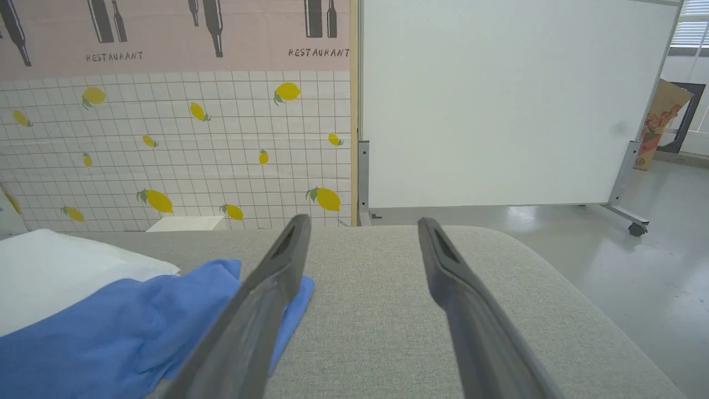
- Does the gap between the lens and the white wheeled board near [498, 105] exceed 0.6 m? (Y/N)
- Y.
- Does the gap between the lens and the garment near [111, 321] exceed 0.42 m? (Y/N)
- N.
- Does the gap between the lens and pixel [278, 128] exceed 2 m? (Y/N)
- N.
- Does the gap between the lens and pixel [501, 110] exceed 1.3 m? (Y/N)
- N.
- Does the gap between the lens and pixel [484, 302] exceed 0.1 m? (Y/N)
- N.
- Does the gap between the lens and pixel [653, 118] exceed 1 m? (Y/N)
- Y.
